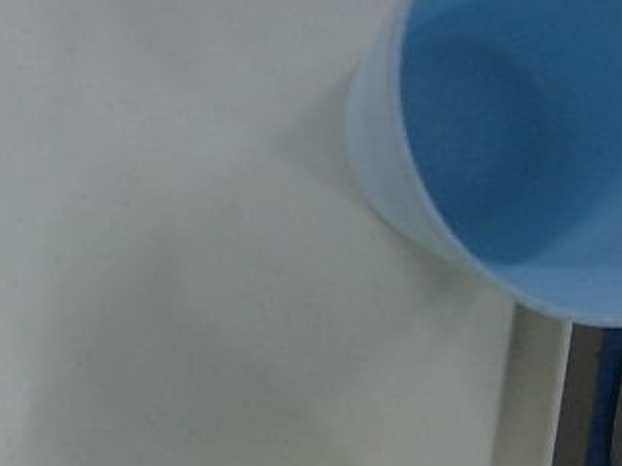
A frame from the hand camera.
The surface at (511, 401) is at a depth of 23 cm.
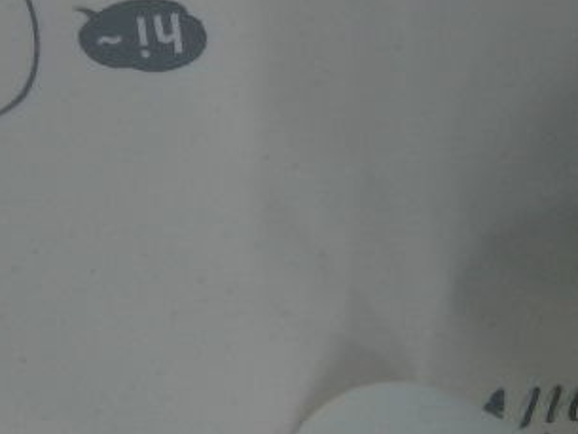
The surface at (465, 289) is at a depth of 23 cm.
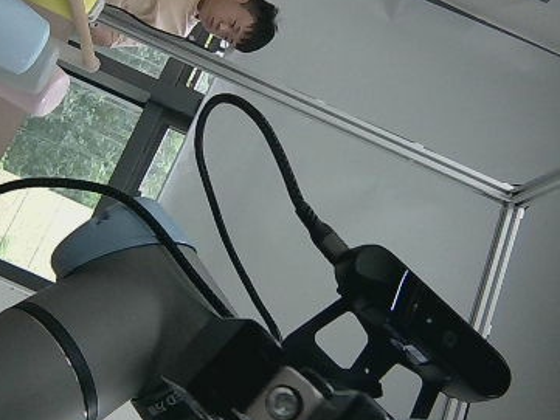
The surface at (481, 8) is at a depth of 294 cm.
